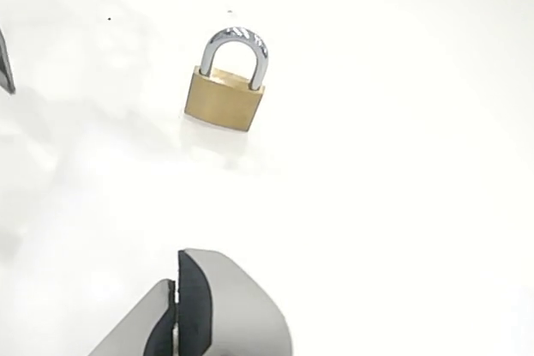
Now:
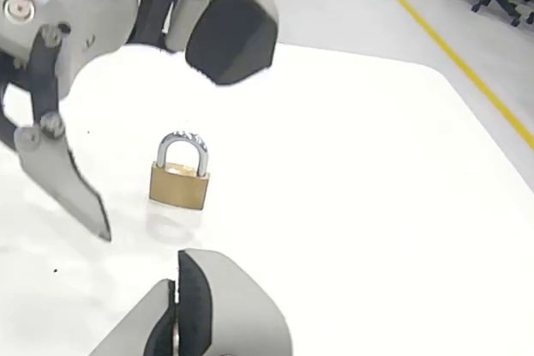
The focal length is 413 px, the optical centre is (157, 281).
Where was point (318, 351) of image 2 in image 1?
[371, 313]
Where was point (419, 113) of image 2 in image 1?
[499, 26]
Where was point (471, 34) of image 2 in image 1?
out of view
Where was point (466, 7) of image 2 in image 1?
out of view
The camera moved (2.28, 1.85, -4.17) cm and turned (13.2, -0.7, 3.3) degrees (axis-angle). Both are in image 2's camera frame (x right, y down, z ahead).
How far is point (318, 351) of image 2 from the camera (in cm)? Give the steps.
Match in image 1: (371, 313)
Lens distortion: small
Corrected for the turn = (371, 313) rotated by (-13.2, 0.7, -3.3) degrees = (391, 399)
Parallax in x = 391 - 318 = 73 px
Pixels from centre = 391 - 157 = 234 px
Depth = (focal length * move right - pixels from centre * move ahead) / parallax = (413 * 2.28 - 234 * (-4.17)) / 73 = (941.64 - (-975.78)) / 73 = 1917.42 / 73 = 26.3 cm
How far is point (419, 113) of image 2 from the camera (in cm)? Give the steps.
Match in image 1: (499, 26)
Lens distortion: too large to triangulate
Depth by eye ~ 45.6 cm
